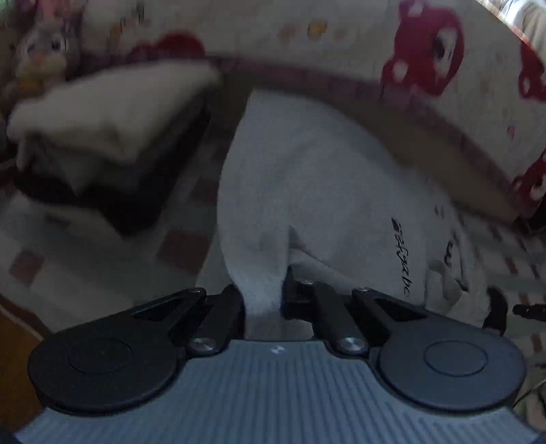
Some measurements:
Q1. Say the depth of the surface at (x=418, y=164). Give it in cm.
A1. roughly 55.1 centimetres

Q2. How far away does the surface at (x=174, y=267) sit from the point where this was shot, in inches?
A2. roughly 13.1 inches

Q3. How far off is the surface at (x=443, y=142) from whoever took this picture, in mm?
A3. roughly 496 millimetres

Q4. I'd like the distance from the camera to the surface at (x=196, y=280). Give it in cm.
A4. roughly 32.6 centimetres

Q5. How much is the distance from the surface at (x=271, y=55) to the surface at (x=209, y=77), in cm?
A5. roughly 12.9 centimetres

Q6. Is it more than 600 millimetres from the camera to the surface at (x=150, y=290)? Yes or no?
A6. no

